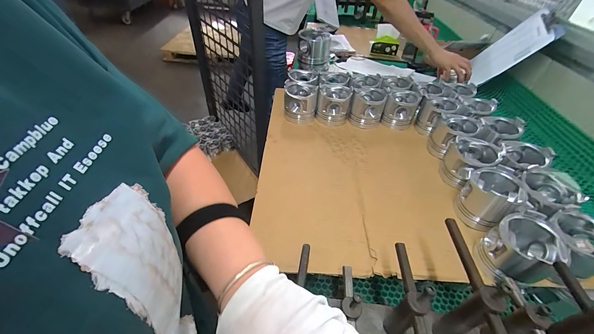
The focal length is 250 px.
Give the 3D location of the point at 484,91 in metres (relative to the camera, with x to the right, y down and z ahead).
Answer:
(0.781, -0.316, 1.055)

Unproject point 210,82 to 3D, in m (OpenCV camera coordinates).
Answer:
(-0.550, -0.537, 1.613)

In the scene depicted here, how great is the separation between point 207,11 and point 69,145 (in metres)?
1.396

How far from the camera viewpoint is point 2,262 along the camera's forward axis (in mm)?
106

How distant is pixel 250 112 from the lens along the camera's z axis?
1.312 meters

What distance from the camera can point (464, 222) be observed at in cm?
46.9

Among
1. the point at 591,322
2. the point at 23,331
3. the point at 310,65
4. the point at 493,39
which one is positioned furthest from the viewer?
the point at 493,39

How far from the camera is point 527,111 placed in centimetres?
92.4

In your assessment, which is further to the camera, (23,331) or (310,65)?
(310,65)

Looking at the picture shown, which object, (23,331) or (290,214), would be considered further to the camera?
(290,214)

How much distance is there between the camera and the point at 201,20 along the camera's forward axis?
1.352m

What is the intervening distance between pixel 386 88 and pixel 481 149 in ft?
0.860

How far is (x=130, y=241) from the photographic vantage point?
140mm

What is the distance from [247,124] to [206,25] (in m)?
0.555

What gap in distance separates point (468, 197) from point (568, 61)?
2.985 ft

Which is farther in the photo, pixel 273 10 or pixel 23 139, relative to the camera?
pixel 273 10

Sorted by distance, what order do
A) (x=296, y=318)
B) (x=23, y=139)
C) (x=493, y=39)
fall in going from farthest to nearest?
1. (x=493, y=39)
2. (x=296, y=318)
3. (x=23, y=139)

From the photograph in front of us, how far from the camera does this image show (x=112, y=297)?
4.91 inches

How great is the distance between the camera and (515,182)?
43.8cm

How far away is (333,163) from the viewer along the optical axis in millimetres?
565

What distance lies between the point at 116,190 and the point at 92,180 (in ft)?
0.042

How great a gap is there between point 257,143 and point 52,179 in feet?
4.325

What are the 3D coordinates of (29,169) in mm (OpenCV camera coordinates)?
(-131, 1, 124)
